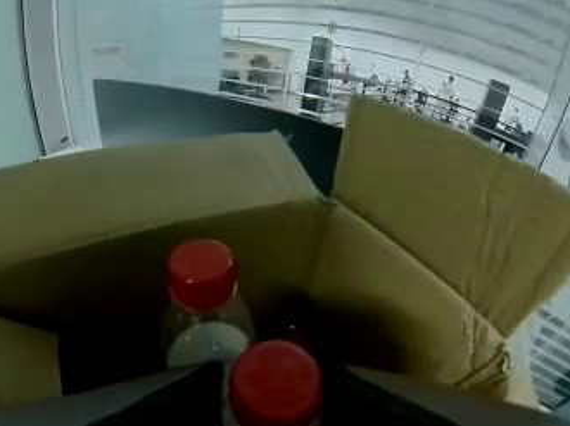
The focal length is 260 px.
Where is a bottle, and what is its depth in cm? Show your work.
Location: (208, 326)
Edge pixels: (170, 303), (242, 303)
Apparent size = 242 - 170 = 72 px
Real size: about 3.6 cm
Depth = focal length * real size / apparent size = 260 * 3.6 / 72 = 13.0 cm
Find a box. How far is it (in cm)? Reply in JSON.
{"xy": [437, 240], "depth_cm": 14.7}
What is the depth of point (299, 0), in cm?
27.7
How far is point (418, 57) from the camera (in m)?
0.23
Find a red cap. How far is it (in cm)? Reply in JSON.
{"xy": [277, 378], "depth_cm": 8.3}
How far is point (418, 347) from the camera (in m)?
0.17
